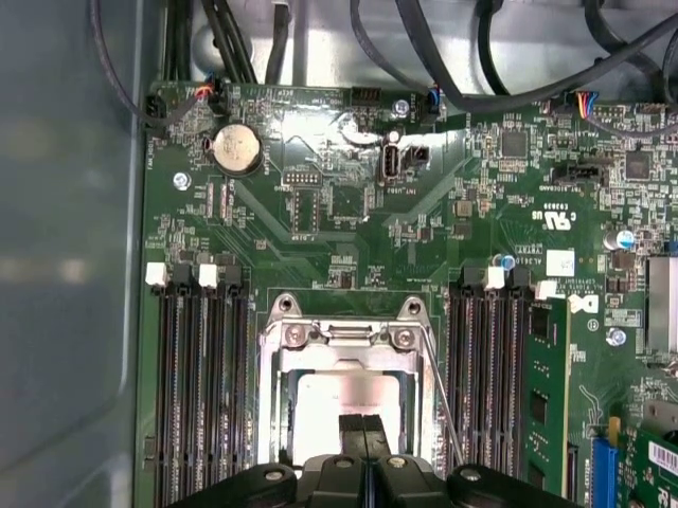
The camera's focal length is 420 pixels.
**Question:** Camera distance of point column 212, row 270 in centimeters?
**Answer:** Around 16.4 cm

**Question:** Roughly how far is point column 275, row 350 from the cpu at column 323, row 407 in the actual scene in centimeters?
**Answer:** Around 3.1 cm

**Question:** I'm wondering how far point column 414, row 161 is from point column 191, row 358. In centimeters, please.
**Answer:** Around 12.6 cm

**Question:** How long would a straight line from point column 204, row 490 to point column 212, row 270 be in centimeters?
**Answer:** Around 8.7 cm

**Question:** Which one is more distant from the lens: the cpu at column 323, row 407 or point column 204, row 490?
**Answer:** The cpu at column 323, row 407

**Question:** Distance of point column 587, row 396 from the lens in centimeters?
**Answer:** Around 18.7 cm

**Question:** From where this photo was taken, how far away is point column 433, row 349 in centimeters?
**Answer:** Around 18.2 cm

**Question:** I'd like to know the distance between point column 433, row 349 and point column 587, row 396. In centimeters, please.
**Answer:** Around 7.4 cm

